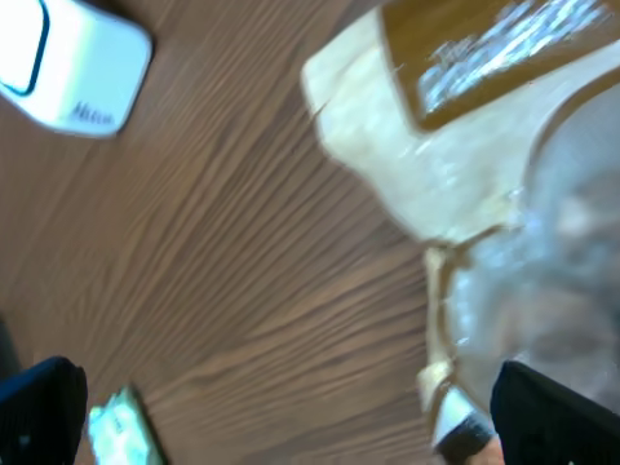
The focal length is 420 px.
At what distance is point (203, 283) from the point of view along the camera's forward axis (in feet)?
0.988

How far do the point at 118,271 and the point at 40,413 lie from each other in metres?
0.303

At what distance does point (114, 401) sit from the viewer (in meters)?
0.368

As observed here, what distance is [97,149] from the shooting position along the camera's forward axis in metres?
0.350

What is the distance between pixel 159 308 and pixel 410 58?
26.7 cm

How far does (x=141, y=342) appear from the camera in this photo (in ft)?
1.166

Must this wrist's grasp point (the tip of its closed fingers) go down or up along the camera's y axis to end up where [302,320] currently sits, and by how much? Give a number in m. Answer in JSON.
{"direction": "down", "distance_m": 0.020}

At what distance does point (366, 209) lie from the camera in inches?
8.82

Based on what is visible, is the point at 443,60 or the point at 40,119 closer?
the point at 443,60

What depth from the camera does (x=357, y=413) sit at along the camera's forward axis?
0.245 meters

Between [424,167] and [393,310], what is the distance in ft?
0.282

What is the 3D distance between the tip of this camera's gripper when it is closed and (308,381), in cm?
17.7

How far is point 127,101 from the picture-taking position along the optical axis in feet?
1.004

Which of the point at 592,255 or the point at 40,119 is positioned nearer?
the point at 592,255

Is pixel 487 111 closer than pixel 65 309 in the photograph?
Yes

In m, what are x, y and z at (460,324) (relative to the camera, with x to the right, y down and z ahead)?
(0.064, 0.039, 0.182)

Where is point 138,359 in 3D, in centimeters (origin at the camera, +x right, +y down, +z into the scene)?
(-15.1, 11.2, 36.0)

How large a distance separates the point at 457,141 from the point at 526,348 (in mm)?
85

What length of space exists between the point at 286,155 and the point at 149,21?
15.5cm

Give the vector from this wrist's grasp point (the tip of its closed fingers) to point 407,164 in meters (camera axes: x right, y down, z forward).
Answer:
(0.047, -0.062, 0.081)

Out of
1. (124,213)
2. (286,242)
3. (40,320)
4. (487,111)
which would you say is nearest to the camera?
(487,111)

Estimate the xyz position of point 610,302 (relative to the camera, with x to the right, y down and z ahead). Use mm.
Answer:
(105, 25, 153)

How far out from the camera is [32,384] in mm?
77

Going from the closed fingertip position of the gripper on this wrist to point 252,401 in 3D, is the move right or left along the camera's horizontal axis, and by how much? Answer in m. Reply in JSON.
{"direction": "left", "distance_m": 0.033}

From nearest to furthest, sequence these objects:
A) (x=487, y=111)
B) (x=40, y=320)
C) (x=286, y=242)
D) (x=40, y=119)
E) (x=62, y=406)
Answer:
(x=62, y=406) < (x=487, y=111) < (x=286, y=242) < (x=40, y=119) < (x=40, y=320)

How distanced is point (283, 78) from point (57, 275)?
13.26 inches

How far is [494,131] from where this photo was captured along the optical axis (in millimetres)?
150
